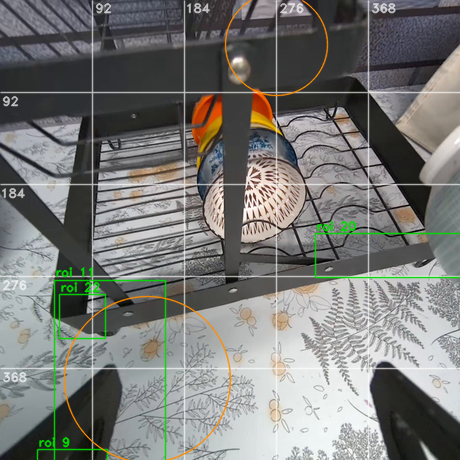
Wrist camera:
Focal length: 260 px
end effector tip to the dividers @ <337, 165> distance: 0.357 m
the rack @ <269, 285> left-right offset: 0.025 m to the right
